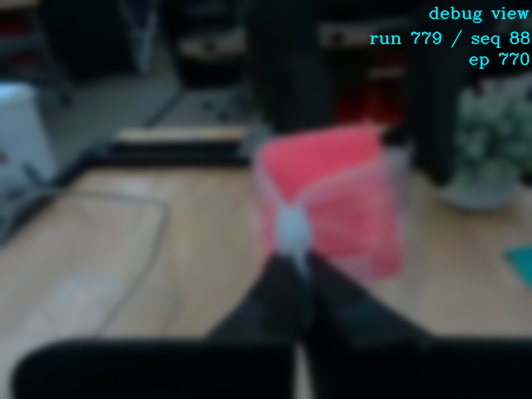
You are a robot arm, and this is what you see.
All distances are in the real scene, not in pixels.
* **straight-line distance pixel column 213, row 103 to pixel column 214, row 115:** 0.3 meters
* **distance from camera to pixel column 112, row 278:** 0.4 meters
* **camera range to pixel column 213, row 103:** 3.3 meters
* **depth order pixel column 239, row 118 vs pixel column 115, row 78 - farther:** pixel column 115, row 78
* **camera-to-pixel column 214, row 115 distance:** 3.1 meters
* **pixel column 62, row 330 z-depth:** 0.3 meters
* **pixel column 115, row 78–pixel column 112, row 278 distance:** 4.7 meters
